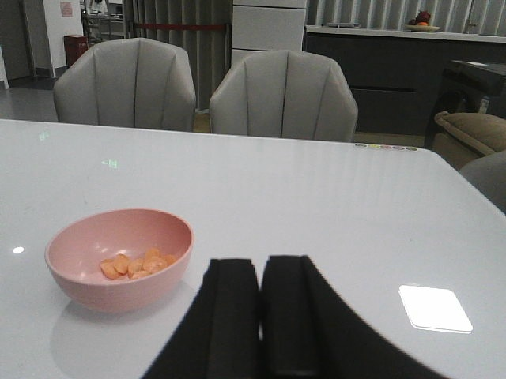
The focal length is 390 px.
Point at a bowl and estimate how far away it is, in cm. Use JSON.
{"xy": [127, 232], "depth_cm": 43.4}
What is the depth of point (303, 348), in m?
0.082
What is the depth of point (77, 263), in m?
0.405
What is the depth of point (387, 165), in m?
0.775
